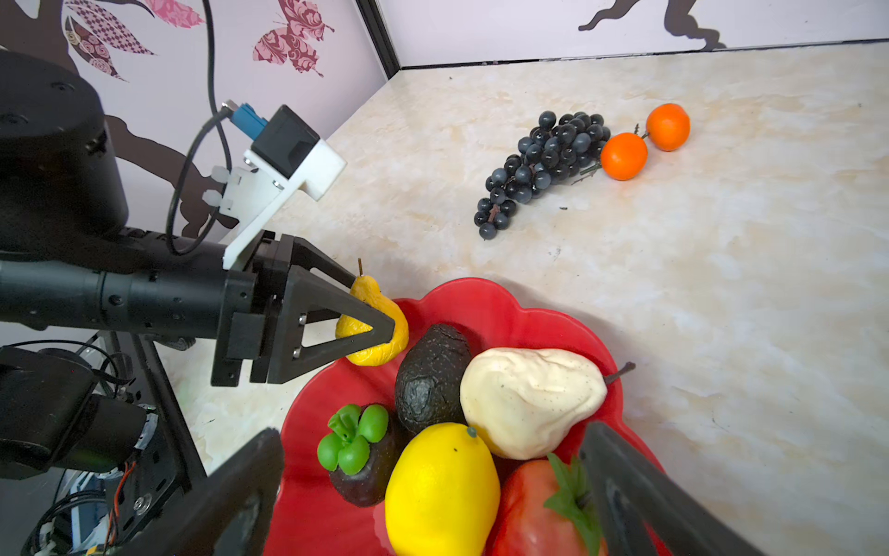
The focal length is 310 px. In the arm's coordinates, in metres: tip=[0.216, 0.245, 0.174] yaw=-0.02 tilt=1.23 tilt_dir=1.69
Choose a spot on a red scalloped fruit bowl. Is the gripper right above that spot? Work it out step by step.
Red scalloped fruit bowl: pixel (319, 524)
Spot straight below the gripper: (504, 503)
Error right in the picture ≈ -0.138 m
Error up in the picture ≈ -0.004 m
Picture right, in the arm's axes = (cos(yaw), sin(yaw)) = (cos(-0.02), sin(-0.02)) = (1.000, -0.020)
Picture up, in the arm's axes = (-sin(yaw), cos(yaw)) = (0.020, 1.000)
Move = error right × picture right + error up × picture up = -0.138 × (1.000, -0.020) + (-0.004) × (0.020, 1.000) = (-0.138, -0.001) m
Target = tip + move = (0.216, 0.245) + (-0.138, -0.001) = (0.078, 0.244) m
Distance to move = √((-0.138)² + (-0.001)²) = 0.138 m
Lined up (within 0.02 m)? 0.138 ≥ 0.02, so no
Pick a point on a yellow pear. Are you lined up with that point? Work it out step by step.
Yellow pear: pixel (381, 354)
Spot straight below the gripper: (504, 503)
Error right in the picture ≈ -0.076 m
Error up in the picture ≈ 0.087 m
Picture right, in the arm's axes = (cos(yaw), sin(yaw)) = (cos(-0.02), sin(-0.02)) = (1.000, -0.020)
Picture up, in the arm's axes = (-sin(yaw), cos(yaw)) = (0.020, 1.000)
Move = error right × picture right + error up × picture up = -0.076 × (1.000, -0.020) + 0.087 × (0.020, 1.000) = (-0.074, 0.089) m
Target = tip + move = (0.216, 0.245) + (-0.074, 0.089) = (0.142, 0.334) m
Distance to move = √((-0.074)² + 0.089²) = 0.116 m
Lined up (within 0.02 m)? 0.116 ≥ 0.02, so no
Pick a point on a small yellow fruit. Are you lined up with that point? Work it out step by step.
Small yellow fruit: pixel (442, 491)
Spot straight below the gripper: (504, 503)
Error right in the picture ≈ -0.029 m
Error up in the picture ≈ 0.003 m
Picture right, in the arm's axes = (cos(yaw), sin(yaw)) = (cos(-0.02), sin(-0.02)) = (1.000, -0.020)
Picture up, in the arm's axes = (-sin(yaw), cos(yaw)) = (0.020, 1.000)
Move = error right × picture right + error up × picture up = -0.029 × (1.000, -0.020) + 0.003 × (0.020, 1.000) = (-0.029, 0.004) m
Target = tip + move = (0.216, 0.245) + (-0.029, 0.004) = (0.187, 0.249) m
Distance to move = √((-0.029)² + 0.004²) = 0.029 m
Lined up (within 0.02 m)? 0.029 ≥ 0.02, so no
